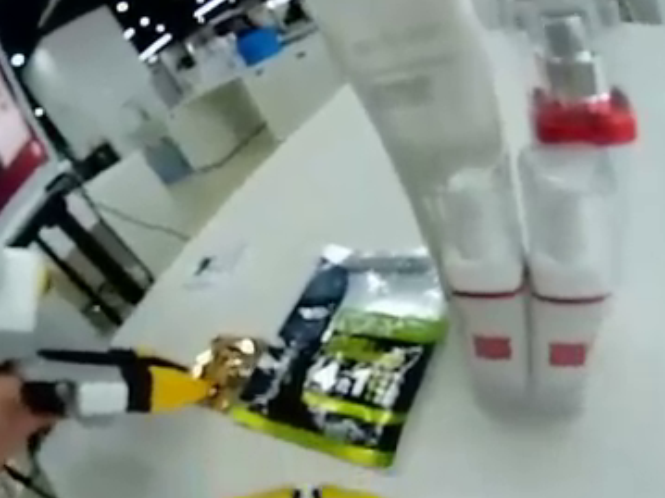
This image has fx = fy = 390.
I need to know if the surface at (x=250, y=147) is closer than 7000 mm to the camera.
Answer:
Yes
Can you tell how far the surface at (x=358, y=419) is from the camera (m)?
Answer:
Approx. 0.193 m
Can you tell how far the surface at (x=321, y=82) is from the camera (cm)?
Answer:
Approx. 253.5 cm
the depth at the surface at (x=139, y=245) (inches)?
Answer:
Approx. 75.6 in
